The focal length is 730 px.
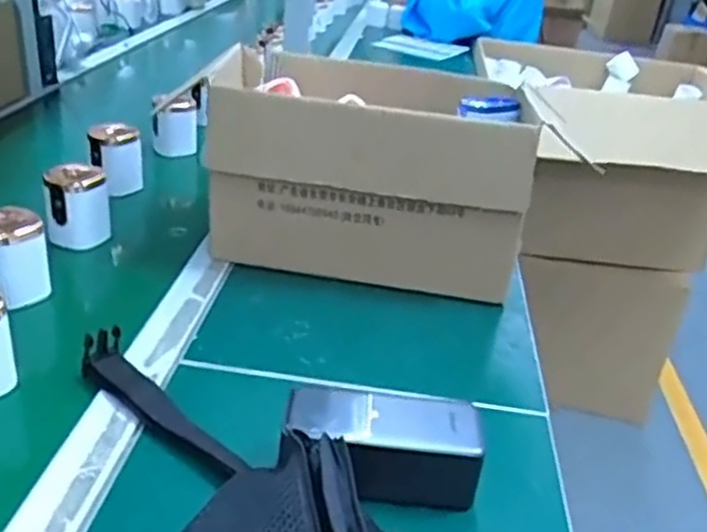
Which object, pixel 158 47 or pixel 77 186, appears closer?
pixel 77 186

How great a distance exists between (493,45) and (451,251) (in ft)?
4.40

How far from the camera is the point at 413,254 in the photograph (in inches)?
27.29

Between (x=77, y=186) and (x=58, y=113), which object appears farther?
(x=58, y=113)

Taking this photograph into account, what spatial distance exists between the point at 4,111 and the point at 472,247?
794mm

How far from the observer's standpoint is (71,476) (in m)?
0.47

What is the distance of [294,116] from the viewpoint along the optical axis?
26.00 inches

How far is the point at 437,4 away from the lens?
185.4 centimetres

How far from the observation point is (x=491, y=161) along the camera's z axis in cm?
63.6

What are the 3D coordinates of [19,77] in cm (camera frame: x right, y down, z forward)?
(-52.3, -29.5, 113.9)

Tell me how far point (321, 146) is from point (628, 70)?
1.33 meters

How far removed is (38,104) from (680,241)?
4.377 ft

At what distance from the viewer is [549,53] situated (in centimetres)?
191.8

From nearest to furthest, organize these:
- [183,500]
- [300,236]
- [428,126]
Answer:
[183,500], [428,126], [300,236]

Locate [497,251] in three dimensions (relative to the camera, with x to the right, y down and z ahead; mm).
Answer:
(134, -13, 677)

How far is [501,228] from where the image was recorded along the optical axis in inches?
26.23

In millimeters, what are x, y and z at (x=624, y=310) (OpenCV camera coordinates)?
(698, 114, 1873)

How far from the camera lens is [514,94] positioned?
0.74m

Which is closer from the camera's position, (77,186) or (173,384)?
(173,384)

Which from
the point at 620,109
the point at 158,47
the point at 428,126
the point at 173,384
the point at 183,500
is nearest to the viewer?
the point at 183,500

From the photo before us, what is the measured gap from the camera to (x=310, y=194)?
2.265ft

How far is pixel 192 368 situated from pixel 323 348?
4.48 inches

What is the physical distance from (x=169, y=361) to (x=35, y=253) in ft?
0.57
